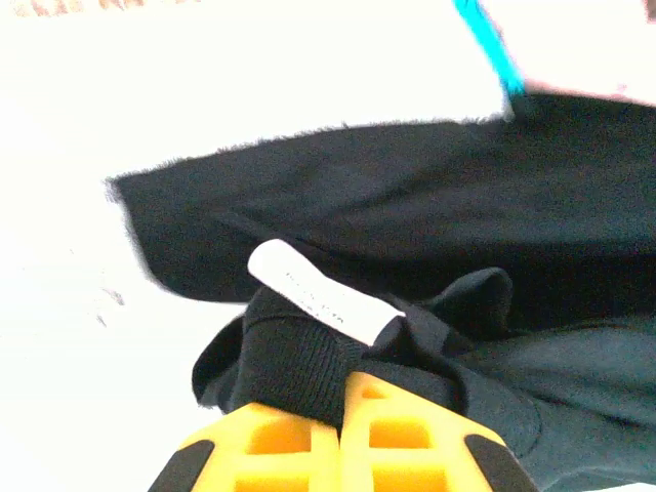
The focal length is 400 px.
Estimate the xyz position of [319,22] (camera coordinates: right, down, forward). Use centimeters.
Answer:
(-1.5, -26.7, 47.0)

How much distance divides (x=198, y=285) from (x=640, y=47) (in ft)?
1.848

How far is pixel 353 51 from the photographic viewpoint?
1.505 feet

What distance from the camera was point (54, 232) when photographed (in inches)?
12.50

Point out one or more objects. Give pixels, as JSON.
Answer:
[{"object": "ribbed collar", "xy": [287, 365]}, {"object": "label", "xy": [326, 304]}]

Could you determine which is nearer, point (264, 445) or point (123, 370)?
point (264, 445)

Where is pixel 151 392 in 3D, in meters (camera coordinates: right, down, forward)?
(-0.128, 0.104, 0.282)

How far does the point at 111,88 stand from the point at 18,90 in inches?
3.06

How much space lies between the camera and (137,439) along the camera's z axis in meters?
0.269

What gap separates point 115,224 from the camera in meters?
0.328

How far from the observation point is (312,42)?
45.4 cm

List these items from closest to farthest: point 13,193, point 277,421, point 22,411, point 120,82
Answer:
point 277,421
point 22,411
point 13,193
point 120,82

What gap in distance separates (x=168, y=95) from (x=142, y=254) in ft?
0.558

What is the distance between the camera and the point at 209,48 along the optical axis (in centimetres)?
42.5

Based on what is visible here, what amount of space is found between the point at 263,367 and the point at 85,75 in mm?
422

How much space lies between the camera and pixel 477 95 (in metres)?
0.462

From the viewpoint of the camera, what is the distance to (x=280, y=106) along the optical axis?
408mm

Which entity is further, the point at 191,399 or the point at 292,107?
the point at 292,107
